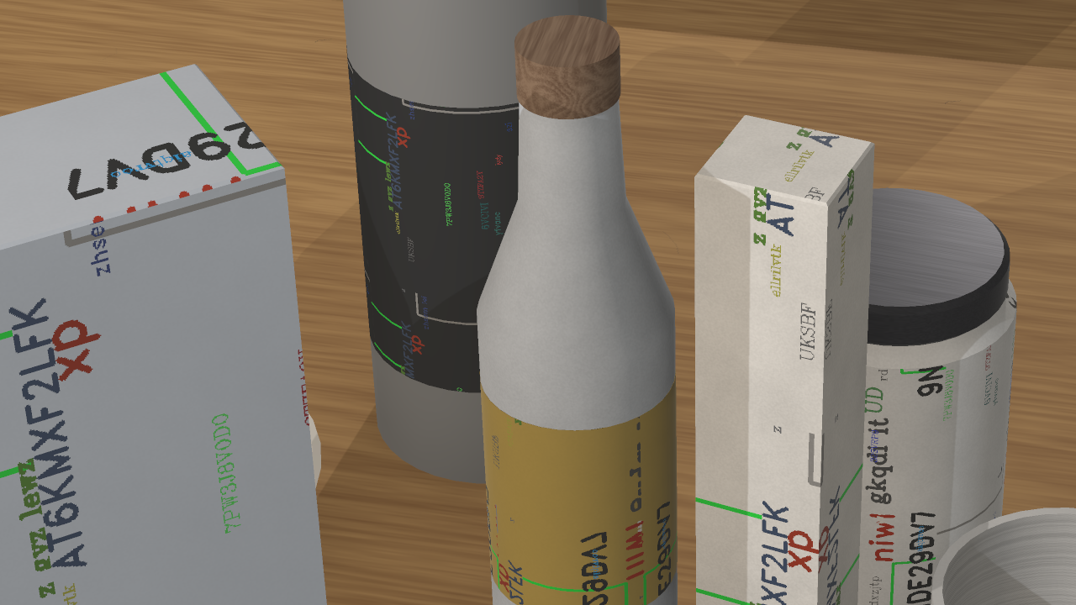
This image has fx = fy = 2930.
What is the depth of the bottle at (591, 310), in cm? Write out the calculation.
Actual size ≈ 5.9 cm
Endpoints: (476, 312), (674, 309)
Size in pixels = sqrt((674 - 476)^2 + (312 - 309)^2) = 198 px
Depth = focal length * actual size / size in pixels = 2930 * 5.9 / 198 = 87.3 cm
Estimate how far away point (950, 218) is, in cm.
94.4
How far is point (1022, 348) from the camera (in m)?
1.10
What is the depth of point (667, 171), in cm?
120.7
